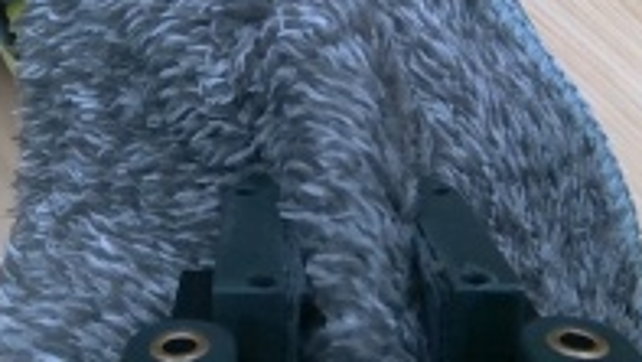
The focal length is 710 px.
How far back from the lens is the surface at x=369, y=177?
approx. 0.092m

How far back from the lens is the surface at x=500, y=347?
approx. 0.077m

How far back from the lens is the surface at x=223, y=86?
approx. 0.106m

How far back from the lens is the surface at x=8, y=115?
approx. 0.225m

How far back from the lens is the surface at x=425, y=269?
approx. 0.084m

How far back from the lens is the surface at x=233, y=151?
approx. 0.100m

